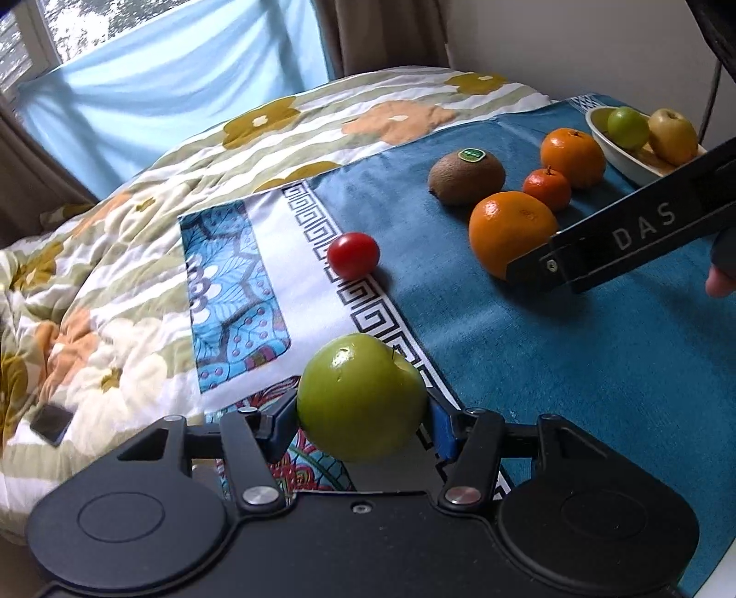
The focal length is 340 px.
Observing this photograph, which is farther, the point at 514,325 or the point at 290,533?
the point at 514,325

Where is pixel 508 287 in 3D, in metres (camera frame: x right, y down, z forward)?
(0.091, -0.020, 0.201)

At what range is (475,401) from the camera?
16.5 centimetres

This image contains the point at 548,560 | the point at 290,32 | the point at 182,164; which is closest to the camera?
the point at 548,560

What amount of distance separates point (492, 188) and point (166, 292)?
587 millimetres

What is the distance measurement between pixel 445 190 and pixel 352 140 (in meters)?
0.612

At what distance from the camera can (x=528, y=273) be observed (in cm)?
16.3

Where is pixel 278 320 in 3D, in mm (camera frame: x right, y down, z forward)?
(-54, 1, 218)

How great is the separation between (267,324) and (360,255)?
75mm

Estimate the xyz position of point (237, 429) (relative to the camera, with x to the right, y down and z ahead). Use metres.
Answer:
(-0.036, 0.032, 0.091)

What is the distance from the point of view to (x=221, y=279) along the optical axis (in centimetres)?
25.5

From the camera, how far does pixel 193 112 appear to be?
3.754 ft

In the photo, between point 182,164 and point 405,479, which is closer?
point 405,479

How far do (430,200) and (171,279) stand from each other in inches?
21.79

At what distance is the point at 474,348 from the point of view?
182mm

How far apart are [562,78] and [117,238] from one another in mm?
1464

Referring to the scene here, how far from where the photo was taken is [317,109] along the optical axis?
3.018ft

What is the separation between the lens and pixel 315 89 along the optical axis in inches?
40.22

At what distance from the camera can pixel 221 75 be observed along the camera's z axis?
1.093m

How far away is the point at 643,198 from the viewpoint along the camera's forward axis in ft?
0.283

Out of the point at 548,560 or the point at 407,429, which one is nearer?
the point at 548,560

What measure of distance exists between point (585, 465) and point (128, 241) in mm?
954

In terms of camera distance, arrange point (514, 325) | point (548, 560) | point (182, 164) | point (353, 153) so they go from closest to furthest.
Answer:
point (548, 560)
point (514, 325)
point (353, 153)
point (182, 164)
